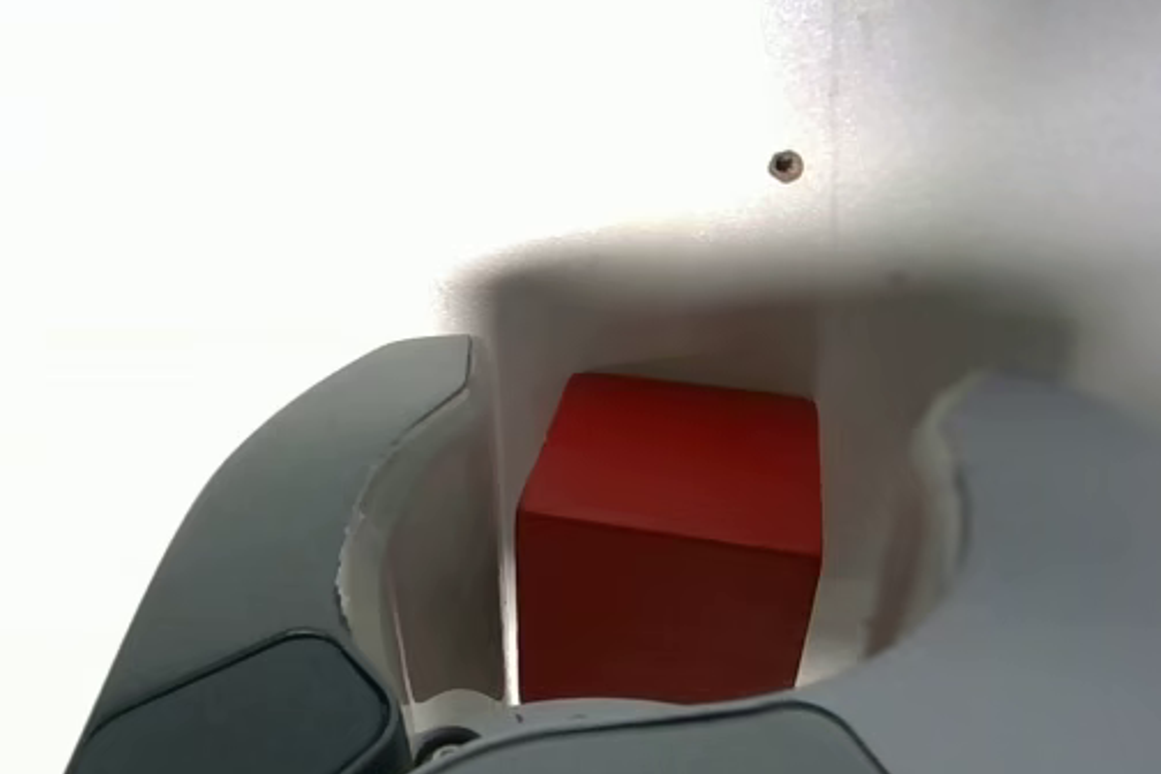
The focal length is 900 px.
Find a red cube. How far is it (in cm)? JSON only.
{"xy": [669, 507], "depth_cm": 12.6}
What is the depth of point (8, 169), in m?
0.167
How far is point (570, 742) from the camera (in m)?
0.061
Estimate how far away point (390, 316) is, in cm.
16.0
